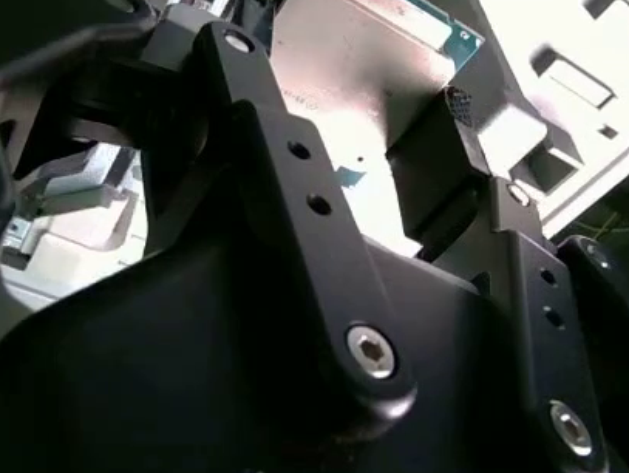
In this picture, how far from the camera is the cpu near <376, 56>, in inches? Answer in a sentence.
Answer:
From the viewpoint of this photo, the cpu near <376, 56> is 5.8 inches away.
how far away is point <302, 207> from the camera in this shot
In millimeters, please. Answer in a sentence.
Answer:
The range from the camera to point <302, 207> is 81 millimeters.
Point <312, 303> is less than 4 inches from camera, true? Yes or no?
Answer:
Yes
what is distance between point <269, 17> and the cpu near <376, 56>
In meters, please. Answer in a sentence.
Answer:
The straight-line distance between point <269, 17> and the cpu near <376, 56> is 0.031 meters.
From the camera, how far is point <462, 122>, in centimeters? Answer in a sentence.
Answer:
From the viewpoint of this photo, point <462, 122> is 15.1 centimeters away.
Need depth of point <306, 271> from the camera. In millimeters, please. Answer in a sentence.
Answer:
The z-distance from the camera to point <306, 271> is 73 millimeters.
